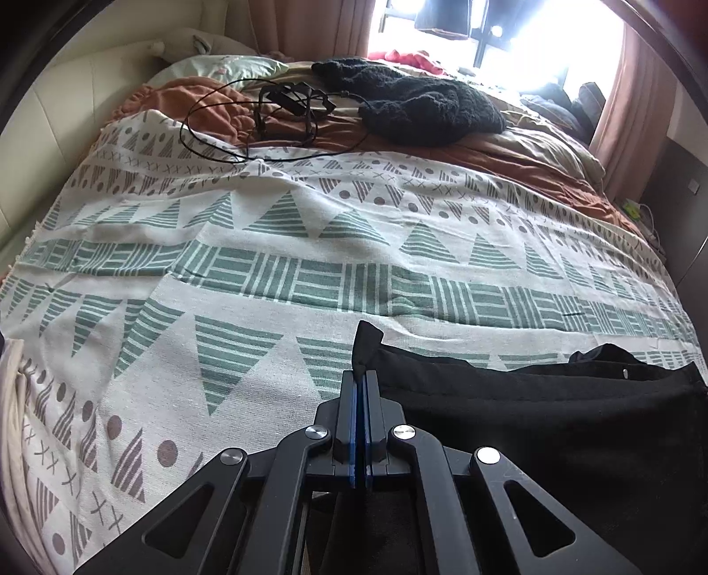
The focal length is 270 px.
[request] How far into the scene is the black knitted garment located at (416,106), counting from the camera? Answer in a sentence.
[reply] The distance from the camera to the black knitted garment located at (416,106) is 425 mm.
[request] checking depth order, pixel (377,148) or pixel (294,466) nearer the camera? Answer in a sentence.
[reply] Of pixel (377,148) and pixel (294,466), the camera is closer to pixel (294,466).
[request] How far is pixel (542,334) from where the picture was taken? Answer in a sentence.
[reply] The estimated depth of pixel (542,334) from the camera is 218 mm.
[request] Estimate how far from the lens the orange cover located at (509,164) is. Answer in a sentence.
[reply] The distance between the lens and the orange cover located at (509,164) is 491 mm.
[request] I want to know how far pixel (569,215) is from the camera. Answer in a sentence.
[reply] Seen from the camera, pixel (569,215) lies at a depth of 419 mm.
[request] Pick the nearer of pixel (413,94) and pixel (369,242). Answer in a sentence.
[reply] Of pixel (413,94) and pixel (369,242), the camera is closer to pixel (369,242).
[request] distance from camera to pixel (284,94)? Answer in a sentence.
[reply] The image puts pixel (284,94) at a depth of 420 mm.
